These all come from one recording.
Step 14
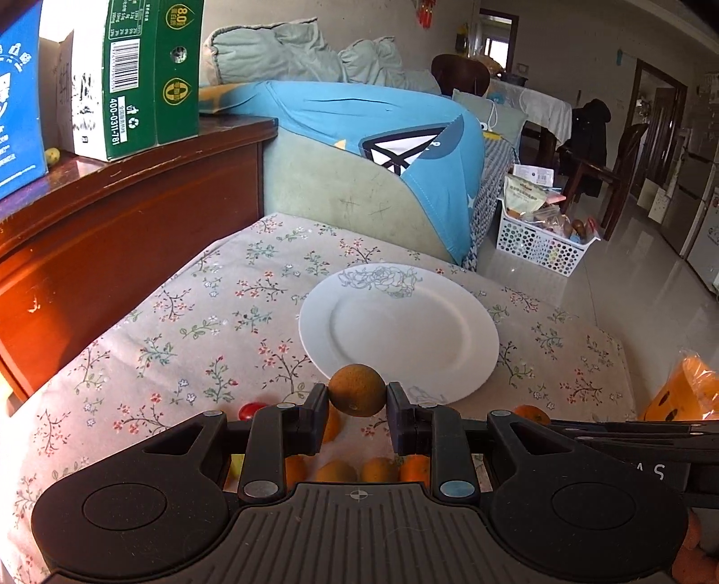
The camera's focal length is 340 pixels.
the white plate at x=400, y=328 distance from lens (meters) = 0.35
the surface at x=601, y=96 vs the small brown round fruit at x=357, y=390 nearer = small brown round fruit at x=357, y=390
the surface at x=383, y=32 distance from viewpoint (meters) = 1.16
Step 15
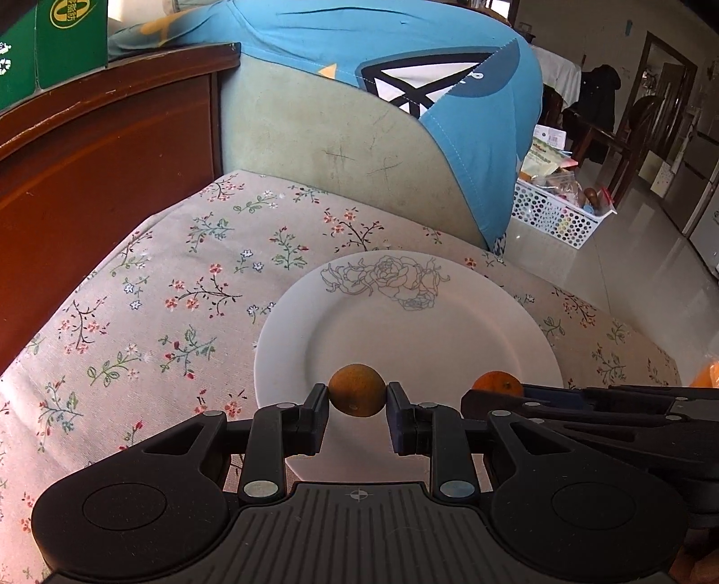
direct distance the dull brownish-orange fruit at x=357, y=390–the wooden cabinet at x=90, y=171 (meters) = 0.27
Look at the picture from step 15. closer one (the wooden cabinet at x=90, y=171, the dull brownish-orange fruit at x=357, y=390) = dull brownish-orange fruit
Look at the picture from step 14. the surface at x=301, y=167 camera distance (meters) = 0.46
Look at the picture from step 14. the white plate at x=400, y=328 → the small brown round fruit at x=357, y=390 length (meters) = 0.21
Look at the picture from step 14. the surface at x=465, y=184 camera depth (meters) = 0.39
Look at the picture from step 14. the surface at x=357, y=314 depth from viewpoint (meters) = 0.36
